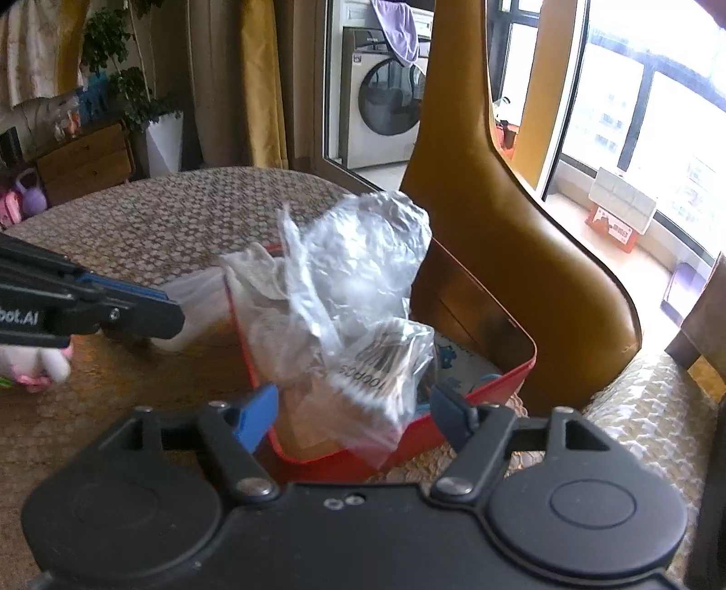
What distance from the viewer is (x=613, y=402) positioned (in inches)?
12.83

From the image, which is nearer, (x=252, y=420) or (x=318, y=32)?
(x=252, y=420)

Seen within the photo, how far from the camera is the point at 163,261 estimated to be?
1.156 ft

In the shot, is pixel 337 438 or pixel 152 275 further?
pixel 152 275

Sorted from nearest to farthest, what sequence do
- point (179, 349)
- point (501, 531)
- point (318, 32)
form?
point (501, 531), point (179, 349), point (318, 32)

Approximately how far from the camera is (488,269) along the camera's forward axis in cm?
59.2

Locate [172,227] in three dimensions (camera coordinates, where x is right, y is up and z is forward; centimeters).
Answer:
(-26.0, 9.6, 40.9)

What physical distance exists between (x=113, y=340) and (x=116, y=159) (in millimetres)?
1578

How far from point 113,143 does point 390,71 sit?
144.0 cm

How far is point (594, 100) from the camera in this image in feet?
4.87

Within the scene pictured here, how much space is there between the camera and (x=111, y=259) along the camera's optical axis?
35.4 cm

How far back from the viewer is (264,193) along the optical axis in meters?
0.47

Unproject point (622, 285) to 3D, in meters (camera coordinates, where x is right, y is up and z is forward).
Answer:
(0.447, 0.022, 0.459)

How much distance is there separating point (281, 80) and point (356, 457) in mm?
1642

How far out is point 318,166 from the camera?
155.8 cm

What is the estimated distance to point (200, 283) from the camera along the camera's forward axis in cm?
28.9

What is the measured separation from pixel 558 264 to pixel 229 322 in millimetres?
494

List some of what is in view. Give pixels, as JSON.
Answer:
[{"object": "pink-and-white plush toy", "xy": [44, 363]}]
